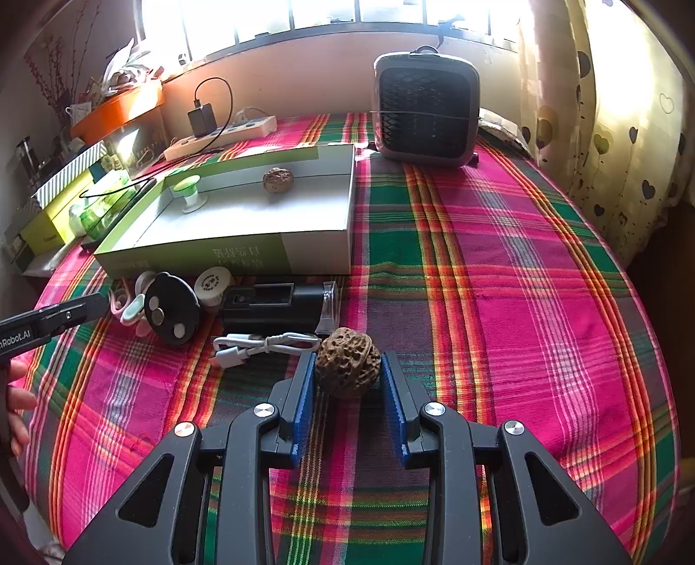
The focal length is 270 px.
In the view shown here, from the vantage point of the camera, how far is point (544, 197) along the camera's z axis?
23.1cm

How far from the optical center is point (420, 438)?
6.9 cm

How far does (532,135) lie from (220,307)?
1.655 ft

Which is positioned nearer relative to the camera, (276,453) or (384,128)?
(276,453)

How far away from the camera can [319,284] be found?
0.141 metres

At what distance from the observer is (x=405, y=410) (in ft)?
0.254

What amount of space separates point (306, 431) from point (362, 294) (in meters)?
0.093

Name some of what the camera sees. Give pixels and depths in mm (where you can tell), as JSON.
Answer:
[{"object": "brown walnut", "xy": [348, 362], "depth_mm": 105}, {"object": "white cable", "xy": [261, 348]}, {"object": "small heater", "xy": [426, 109], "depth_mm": 217}, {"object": "black disc", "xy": [172, 307], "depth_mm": 140}, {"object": "open grey-green box", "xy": [278, 257], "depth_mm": 160}, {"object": "green-capped knob", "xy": [188, 191], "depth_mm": 236}]

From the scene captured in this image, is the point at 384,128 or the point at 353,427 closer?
the point at 353,427

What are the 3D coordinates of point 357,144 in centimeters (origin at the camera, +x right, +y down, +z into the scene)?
(1.6, -20.5, 33.2)

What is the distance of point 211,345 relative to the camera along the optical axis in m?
0.144

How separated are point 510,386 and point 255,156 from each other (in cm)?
29.5

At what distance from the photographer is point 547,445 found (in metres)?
0.088

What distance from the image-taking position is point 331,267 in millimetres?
165

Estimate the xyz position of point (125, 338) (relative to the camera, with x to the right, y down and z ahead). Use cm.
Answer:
(-16.8, 3.6, 15.0)

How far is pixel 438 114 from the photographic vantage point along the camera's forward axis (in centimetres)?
21.6

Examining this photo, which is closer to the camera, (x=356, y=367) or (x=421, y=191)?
(x=356, y=367)

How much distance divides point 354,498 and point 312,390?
5.3cm
